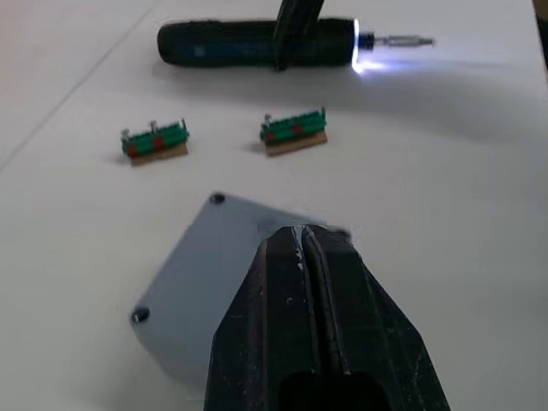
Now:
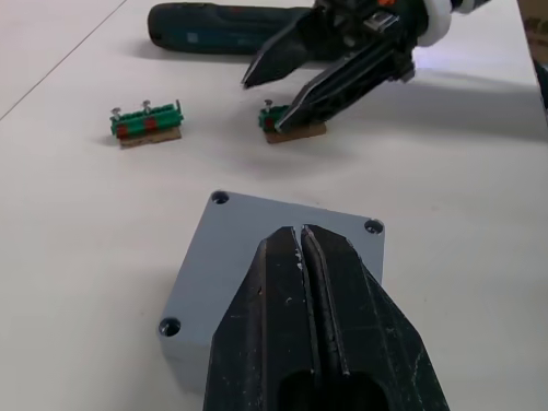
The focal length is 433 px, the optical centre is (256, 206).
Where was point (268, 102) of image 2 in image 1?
[268, 116]
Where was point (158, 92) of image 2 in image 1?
[166, 110]
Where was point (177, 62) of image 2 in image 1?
[186, 78]
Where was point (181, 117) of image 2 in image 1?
[187, 134]
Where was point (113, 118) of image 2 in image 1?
[123, 139]
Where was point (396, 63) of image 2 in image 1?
moved
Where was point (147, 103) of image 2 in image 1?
[153, 123]
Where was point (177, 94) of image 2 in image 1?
[184, 111]
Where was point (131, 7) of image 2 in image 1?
[144, 26]
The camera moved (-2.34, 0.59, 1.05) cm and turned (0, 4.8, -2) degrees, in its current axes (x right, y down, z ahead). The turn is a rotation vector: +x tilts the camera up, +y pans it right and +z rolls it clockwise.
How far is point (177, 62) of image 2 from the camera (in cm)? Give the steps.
Match in image 1: (186, 78)
Lens distortion: small
With the camera's turn undone = (186, 78) rotated by (0, -4.8, 2) degrees = (153, 73)
Shift in x = 153 - 177 = -24 px
Pixels from centre = 153 - 256 = -103 px
Depth = (focal length * move right - pixels from centre * move ahead) / shift = (433 * (-2.34) - (-103) * 1.05) / (-24) = (-1013.22 - (-108.15)) / (-24) = -905.07 / (-24) = 37.7 cm
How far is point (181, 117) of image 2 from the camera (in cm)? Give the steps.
Match in image 1: (187, 134)
Lens distortion: small
With the camera's turn undone = (187, 134) rotated by (0, -4.8, 2) degrees = (152, 130)
Shift in x = 152 - 181 = -29 px
Pixels from centre = 152 - 256 = -104 px
Depth = (focal length * move right - pixels from centre * move ahead) / shift = (433 * (-2.34) - (-104) * 1.05) / (-29) = (-1013.22 - (-109.2)) / (-29) = -904.02 / (-29) = 31.2 cm
